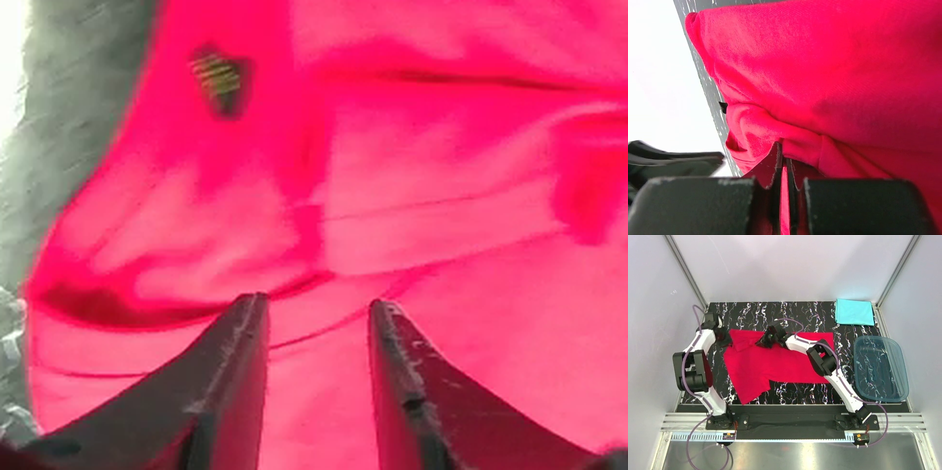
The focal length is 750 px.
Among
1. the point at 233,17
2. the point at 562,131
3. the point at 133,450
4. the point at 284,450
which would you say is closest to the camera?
the point at 133,450

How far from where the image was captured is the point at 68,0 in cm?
18.6

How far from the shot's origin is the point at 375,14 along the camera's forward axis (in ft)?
0.631

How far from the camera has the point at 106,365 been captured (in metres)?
0.223

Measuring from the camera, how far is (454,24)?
196 millimetres

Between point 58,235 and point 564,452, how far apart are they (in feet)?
0.527

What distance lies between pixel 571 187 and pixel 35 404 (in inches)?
6.70

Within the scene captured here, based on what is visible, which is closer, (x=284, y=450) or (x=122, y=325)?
(x=122, y=325)

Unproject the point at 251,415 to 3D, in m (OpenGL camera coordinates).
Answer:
(-0.009, -0.027, -0.111)

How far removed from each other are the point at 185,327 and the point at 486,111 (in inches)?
4.19

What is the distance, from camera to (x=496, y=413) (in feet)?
0.289

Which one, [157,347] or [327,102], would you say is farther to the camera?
[157,347]

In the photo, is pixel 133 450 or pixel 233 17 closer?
pixel 133 450

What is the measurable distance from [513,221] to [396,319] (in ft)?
0.348

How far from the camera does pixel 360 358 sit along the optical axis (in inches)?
9.52

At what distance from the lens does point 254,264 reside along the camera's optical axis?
220 mm

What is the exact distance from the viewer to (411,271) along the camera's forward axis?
0.765 ft

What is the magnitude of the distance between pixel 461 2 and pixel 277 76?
5.2 centimetres

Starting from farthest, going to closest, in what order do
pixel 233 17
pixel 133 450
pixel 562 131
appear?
pixel 562 131 → pixel 233 17 → pixel 133 450

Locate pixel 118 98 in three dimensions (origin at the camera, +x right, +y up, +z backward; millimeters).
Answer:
(-52, 36, -197)

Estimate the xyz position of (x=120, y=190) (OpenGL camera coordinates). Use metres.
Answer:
(-0.052, 0.012, -0.201)

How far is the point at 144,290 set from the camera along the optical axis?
0.216 metres
